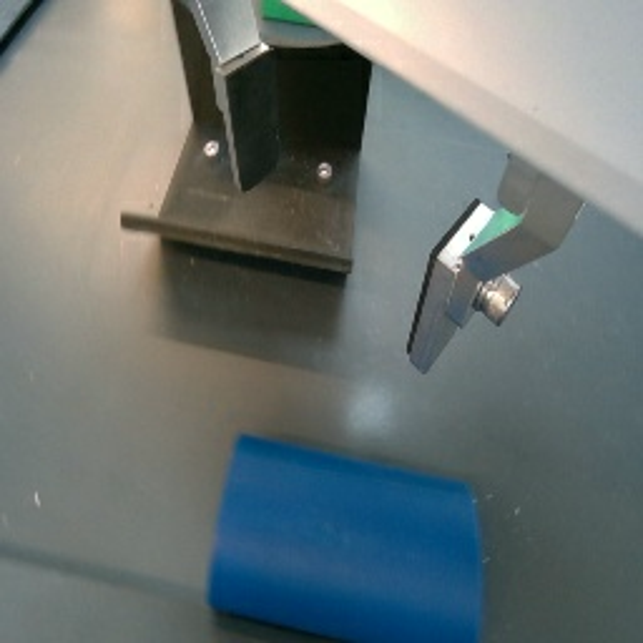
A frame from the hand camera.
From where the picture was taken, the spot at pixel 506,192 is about 9 cm away.
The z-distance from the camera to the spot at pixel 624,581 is 18 cm.
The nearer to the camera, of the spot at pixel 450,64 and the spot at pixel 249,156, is the spot at pixel 450,64.
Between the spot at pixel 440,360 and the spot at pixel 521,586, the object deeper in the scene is the spot at pixel 440,360.
